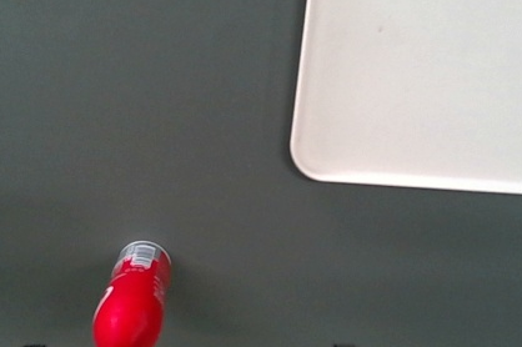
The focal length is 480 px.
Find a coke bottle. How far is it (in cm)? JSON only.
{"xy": [130, 318], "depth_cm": 35.7}
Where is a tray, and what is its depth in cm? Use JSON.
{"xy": [458, 38], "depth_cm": 41.5}
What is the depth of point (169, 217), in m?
0.457
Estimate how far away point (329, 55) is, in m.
0.416
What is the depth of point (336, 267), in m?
0.478
